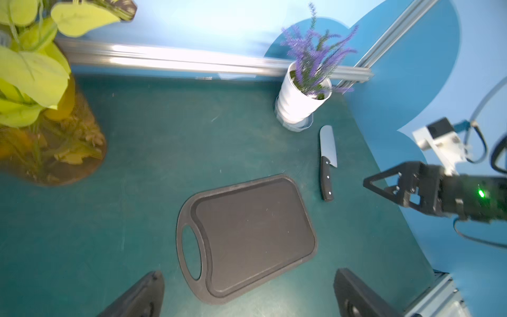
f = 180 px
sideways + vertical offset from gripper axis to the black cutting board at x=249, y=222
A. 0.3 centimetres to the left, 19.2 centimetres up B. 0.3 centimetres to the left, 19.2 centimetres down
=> B
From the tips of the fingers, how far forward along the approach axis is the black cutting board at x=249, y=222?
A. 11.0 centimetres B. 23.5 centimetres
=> B
